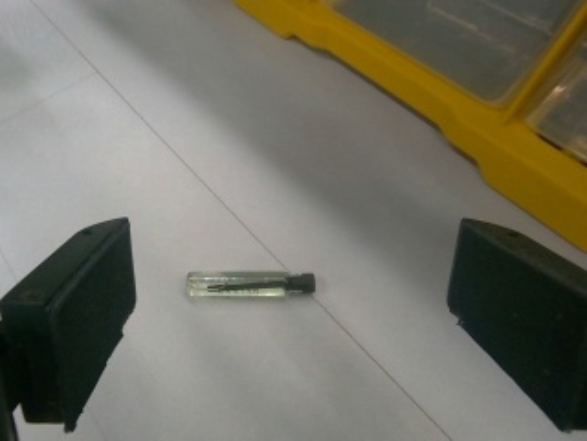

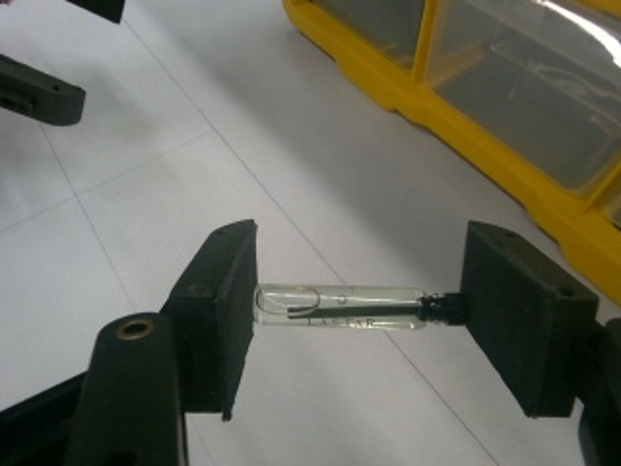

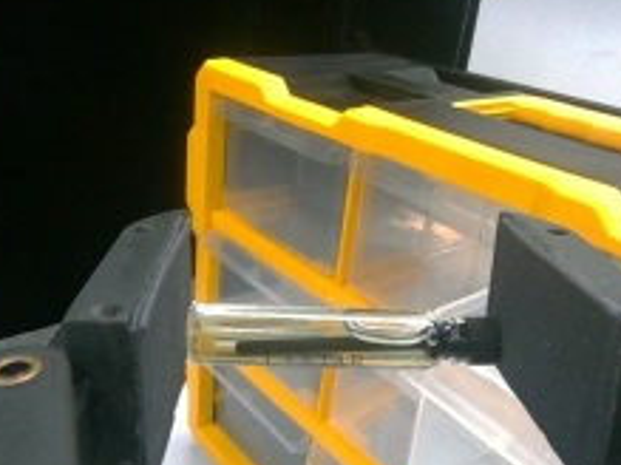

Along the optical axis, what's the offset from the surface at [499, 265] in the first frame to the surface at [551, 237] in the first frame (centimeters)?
9.8

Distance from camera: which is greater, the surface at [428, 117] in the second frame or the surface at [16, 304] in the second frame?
surface at [428, 117] in the second frame

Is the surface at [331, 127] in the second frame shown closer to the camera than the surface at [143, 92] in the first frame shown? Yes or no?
No.

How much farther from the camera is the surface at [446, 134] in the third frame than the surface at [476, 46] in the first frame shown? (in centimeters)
9.9

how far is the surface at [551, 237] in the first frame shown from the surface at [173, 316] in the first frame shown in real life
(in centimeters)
16.5

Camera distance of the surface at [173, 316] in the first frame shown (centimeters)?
15.9

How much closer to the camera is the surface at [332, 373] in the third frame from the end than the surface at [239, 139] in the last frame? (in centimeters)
24.3

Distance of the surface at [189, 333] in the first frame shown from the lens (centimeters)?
15.6

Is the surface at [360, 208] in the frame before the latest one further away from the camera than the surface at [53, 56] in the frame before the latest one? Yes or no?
No.

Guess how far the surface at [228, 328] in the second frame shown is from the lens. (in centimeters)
7.2

